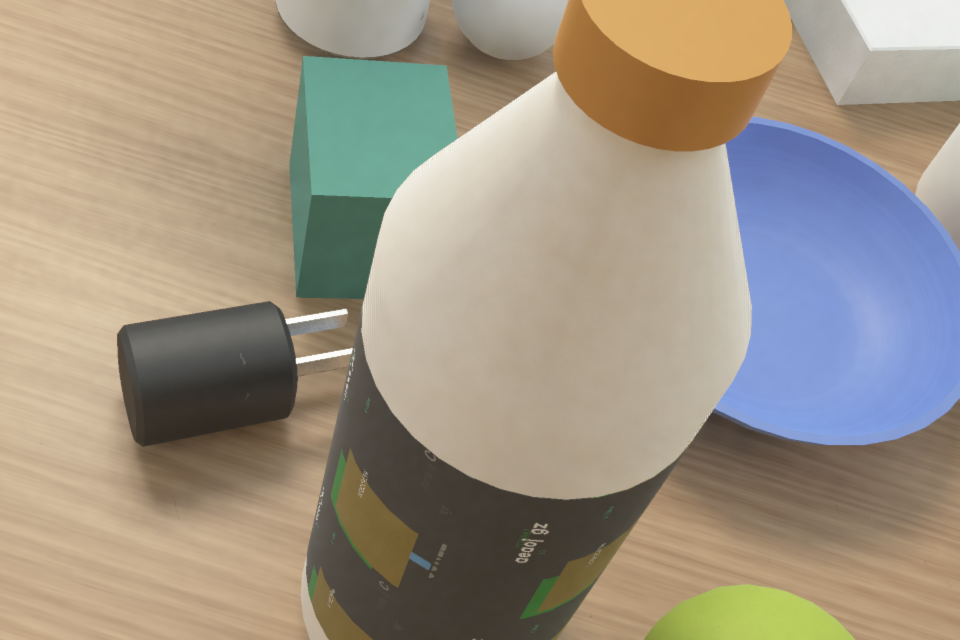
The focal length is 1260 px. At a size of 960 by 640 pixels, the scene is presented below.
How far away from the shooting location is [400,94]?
36.2 cm

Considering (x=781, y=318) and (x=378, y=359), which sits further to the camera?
(x=781, y=318)

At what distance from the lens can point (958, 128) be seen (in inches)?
17.07

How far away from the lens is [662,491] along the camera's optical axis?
358mm

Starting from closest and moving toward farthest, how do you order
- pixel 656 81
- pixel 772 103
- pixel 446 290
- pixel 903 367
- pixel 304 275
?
pixel 656 81 < pixel 446 290 < pixel 304 275 < pixel 903 367 < pixel 772 103

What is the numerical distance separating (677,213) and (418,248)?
43 millimetres

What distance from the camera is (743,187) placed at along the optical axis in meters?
0.421

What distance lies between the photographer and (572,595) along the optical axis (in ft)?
0.849

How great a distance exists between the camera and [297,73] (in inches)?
16.70

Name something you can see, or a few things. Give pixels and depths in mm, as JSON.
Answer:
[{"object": "charger", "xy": [217, 369], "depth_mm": 315}]

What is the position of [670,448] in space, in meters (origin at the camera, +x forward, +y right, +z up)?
(0.210, 0.032, -0.022)

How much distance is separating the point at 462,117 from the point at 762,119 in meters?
0.100

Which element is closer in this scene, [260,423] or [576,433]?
[576,433]

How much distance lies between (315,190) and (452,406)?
0.488ft

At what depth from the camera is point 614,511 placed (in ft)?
0.733

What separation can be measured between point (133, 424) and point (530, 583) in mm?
130

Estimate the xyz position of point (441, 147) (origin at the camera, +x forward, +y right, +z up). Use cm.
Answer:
(35.4, -1.1, 4.9)

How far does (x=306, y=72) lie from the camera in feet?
1.180
